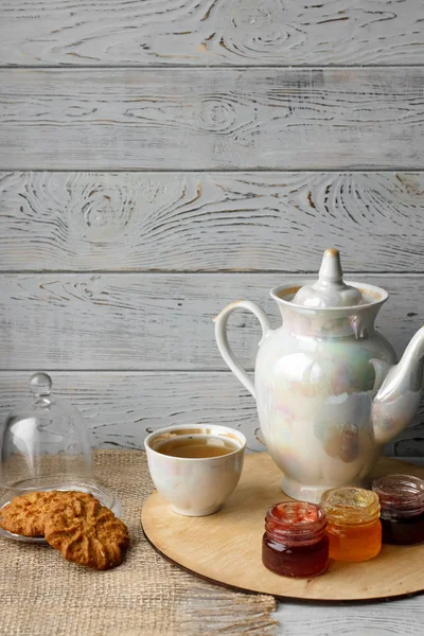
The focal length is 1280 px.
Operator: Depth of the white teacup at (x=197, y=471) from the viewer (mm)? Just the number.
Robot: 1128
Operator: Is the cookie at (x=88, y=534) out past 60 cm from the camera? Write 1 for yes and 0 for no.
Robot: 1
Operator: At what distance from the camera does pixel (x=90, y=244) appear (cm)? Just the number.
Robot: 130
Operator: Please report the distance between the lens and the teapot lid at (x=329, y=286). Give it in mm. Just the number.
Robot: 1156
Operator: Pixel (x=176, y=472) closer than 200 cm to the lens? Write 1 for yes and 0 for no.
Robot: 1
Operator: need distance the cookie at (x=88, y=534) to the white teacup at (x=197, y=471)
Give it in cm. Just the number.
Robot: 11
